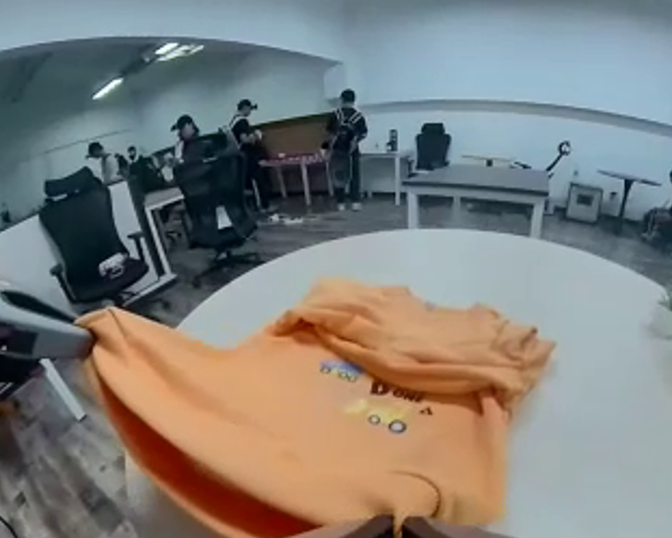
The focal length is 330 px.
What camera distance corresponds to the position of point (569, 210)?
3648 millimetres

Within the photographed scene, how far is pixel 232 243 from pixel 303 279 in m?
2.06

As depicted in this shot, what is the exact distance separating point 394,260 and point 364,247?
122 mm

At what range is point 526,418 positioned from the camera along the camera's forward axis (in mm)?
279

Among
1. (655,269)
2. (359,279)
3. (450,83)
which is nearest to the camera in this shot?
(359,279)

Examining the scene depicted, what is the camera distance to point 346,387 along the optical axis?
35.4 centimetres

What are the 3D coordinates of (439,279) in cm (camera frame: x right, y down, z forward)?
(20.0, 1.6, 62.1)

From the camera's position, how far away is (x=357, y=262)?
0.74 m

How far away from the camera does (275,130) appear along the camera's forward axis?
6010 mm

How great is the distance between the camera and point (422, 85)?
4.53 meters

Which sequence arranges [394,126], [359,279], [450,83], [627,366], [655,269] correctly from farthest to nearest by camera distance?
1. [394,126]
2. [450,83]
3. [655,269]
4. [359,279]
5. [627,366]

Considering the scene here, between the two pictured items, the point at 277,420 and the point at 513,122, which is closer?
the point at 277,420

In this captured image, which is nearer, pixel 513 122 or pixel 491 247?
pixel 491 247

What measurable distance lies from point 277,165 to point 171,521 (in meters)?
5.65

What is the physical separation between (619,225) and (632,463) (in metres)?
4.51

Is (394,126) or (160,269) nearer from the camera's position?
(160,269)

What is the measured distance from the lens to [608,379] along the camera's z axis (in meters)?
0.30

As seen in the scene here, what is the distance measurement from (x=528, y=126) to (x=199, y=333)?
4.85m

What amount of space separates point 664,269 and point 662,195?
1.68 metres

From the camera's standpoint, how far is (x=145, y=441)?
217 millimetres

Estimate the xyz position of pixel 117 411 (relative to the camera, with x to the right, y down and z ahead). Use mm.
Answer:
(-177, 100, 226)

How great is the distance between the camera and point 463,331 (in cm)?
37.4

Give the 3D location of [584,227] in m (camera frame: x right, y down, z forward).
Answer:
(3.028, -0.683, 3.450)
